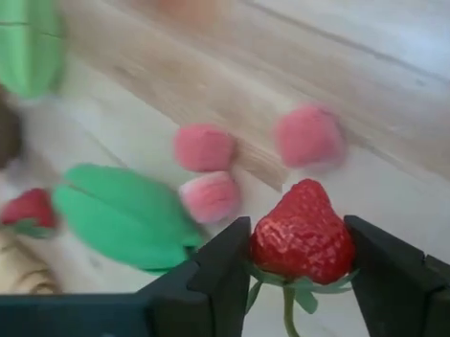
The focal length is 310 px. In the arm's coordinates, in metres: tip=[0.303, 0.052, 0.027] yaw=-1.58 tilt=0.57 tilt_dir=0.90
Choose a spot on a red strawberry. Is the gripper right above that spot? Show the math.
Red strawberry: at (302, 245)
Going straight down, the gripper lands at: (298, 227)
Gap right in the image: about 0.009 m
Gap up in the image: about -0.001 m
Image right, in the arm's axes = (cos(yaw), sin(yaw)) = (cos(-1.58), sin(-1.58)) = (-0.009, -1.000)
Image up, in the arm's axes = (-sin(yaw), cos(yaw)) = (1.000, -0.009)
Move = gap right * image right + gap up * image up = 0.009 * (-0.009, -1.000) + (-0.001) * (1.000, -0.009) = (-0.001, -0.009) m
New position = tip + move = (0.303, 0.052) + (-0.001, -0.009) = (0.302, 0.043) m
Distance to move = sqrt((-0.001)^2 + (-0.009)^2) = 0.009 m
Lined up (within 0.02 m)? 0.009 < 0.02, so yes
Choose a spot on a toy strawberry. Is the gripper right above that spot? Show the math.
Toy strawberry: at (28, 213)
Going straight down, the gripper lands at: (298, 227)
Gap right in the image: about -0.218 m
Gap up in the image: about -0.014 m, ignoring height (the point only appears above the landing spot because of the viewpoint)
Image right, in the arm's axes = (cos(yaw), sin(yaw)) = (cos(-1.58), sin(-1.58)) = (-0.009, -1.000)
Image up, in the arm's axes = (-sin(yaw), cos(yaw)) = (1.000, -0.009)
Move = gap right * image right + gap up * image up = -0.218 * (-0.009, -1.000) + (-0.014) * (1.000, -0.009) = (-0.012, 0.218) m
New position = tip + move = (0.303, 0.052) + (-0.012, 0.218) = (0.291, 0.270) m
Distance to move = sqrt((-0.012)^2 + 0.218^2) = 0.218 m
Lined up (within 0.02 m)? 0.218 >= 0.02, so no
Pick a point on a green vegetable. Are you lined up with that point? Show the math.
Green vegetable: at (121, 209)
Going straight down, the gripper lands at: (298, 227)
Gap right in the image: about -0.097 m
Gap up in the image: about -0.001 m
Image right, in the arm's axes = (cos(yaw), sin(yaw)) = (cos(-1.58), sin(-1.58)) = (-0.009, -1.000)
Image up, in the arm's axes = (-sin(yaw), cos(yaw)) = (1.000, -0.009)
Move = gap right * image right + gap up * image up = -0.097 * (-0.009, -1.000) + (-0.001) * (1.000, -0.009) = (0.000, 0.097) m
New position = tip + move = (0.303, 0.052) + (0.000, 0.097) = (0.303, 0.149) m
Distance to move = sqrt(0.000^2 + 0.097^2) = 0.097 m
Lined up (within 0.02 m)? 0.097 >= 0.02, so no
